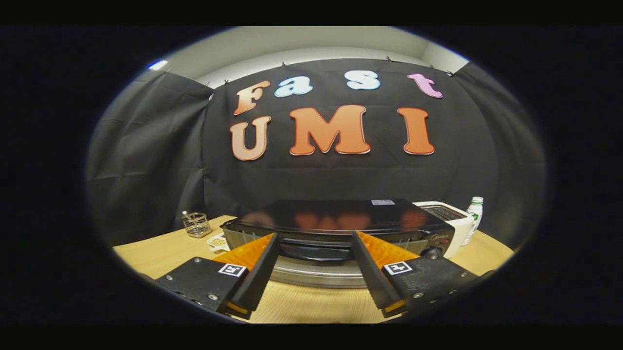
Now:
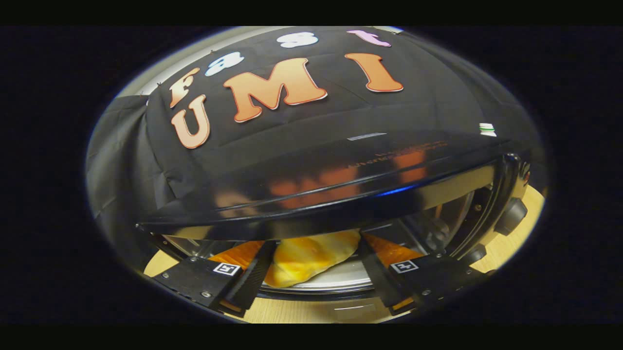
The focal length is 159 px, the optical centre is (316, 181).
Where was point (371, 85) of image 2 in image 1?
[408, 147]
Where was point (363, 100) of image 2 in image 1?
[396, 160]
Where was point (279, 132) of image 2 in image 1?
[322, 172]
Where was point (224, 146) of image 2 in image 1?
[271, 168]
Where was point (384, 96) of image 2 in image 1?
[415, 158]
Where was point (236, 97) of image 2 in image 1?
[297, 131]
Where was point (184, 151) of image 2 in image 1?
[230, 158]
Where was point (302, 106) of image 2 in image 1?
[347, 156]
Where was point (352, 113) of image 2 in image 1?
[384, 170]
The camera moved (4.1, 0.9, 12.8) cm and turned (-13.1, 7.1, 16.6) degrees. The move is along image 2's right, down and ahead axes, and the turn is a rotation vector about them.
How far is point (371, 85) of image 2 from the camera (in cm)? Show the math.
Match in image 1: (408, 147)
Lens distortion: too large to triangulate
Depth ≈ 46.4 cm
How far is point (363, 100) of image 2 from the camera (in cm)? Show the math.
Match in image 1: (396, 160)
Lens distortion: too large to triangulate
Depth ≈ 49.3 cm
